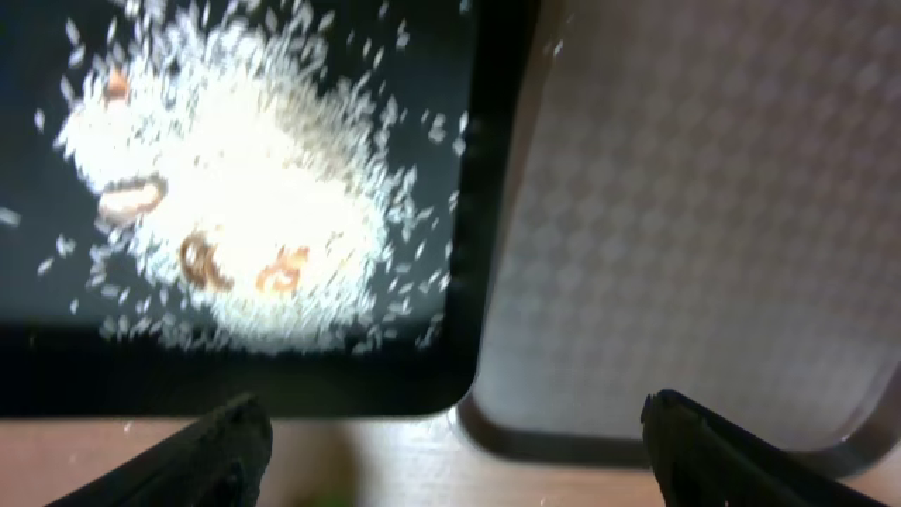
Could you tell me how far to the left or right the black tray seen at (71, 373) is from the fingers? Answer: Left by 16.2 cm.
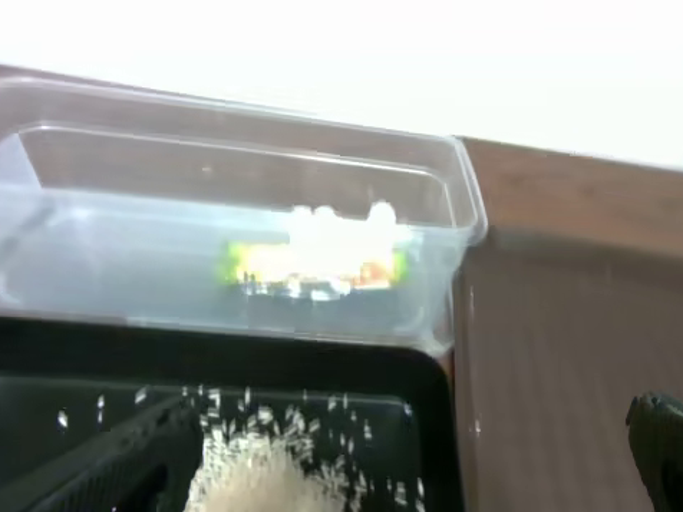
Could you tell me how far to the left or right the black tray seen at (33, 367) is from the fingers? Answer: Left by 20.9 cm.
